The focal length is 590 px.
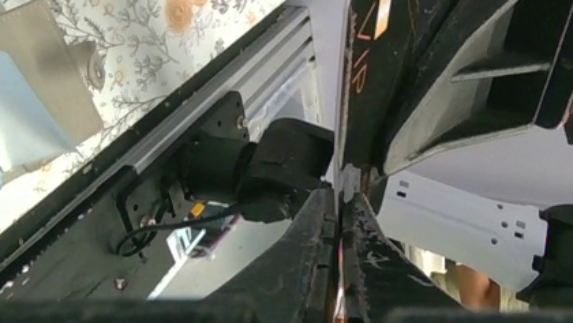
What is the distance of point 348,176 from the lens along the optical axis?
156mm

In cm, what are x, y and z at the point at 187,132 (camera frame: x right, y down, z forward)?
(-9.2, -2.8, 56.7)

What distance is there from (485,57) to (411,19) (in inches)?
1.15

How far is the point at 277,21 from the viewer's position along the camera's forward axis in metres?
0.73

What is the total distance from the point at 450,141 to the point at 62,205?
35.5cm

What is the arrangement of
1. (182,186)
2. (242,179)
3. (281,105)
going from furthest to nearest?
(281,105) → (182,186) → (242,179)

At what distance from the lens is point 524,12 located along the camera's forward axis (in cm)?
18.6

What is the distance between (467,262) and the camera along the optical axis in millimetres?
487

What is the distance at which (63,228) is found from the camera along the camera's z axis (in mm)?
459

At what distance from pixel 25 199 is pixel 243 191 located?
17.1cm

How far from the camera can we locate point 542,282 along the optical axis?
0.46m

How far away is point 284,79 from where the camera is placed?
75.4 centimetres

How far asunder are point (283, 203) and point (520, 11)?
0.33m

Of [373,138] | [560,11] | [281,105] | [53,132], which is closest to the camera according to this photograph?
[373,138]

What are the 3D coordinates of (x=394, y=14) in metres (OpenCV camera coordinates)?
(0.033, -0.044, 0.171)

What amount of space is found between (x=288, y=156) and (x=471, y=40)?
355 millimetres

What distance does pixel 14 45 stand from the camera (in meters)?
0.36

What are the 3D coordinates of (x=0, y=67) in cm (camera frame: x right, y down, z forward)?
(-16.3, -5.5, 35.0)

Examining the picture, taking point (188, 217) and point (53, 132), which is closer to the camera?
point (53, 132)

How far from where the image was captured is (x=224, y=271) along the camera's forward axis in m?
0.68

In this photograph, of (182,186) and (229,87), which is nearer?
(182,186)

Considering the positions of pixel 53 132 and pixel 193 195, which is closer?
pixel 53 132

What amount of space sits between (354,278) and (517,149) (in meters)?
0.76
